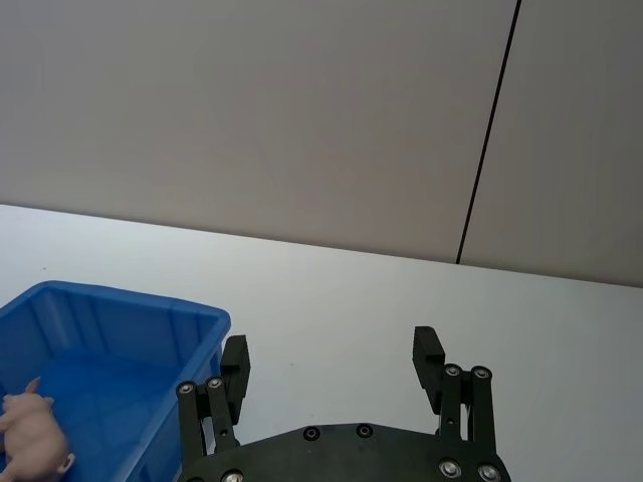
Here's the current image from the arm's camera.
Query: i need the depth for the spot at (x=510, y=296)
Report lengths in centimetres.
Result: 46.4 centimetres
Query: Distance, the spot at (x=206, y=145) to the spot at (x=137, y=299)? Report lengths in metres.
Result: 0.261 metres
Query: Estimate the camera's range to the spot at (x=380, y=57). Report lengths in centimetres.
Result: 42.8 centimetres
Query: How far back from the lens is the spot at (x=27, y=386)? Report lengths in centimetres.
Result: 32.8 centimetres
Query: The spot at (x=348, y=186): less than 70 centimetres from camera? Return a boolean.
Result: true
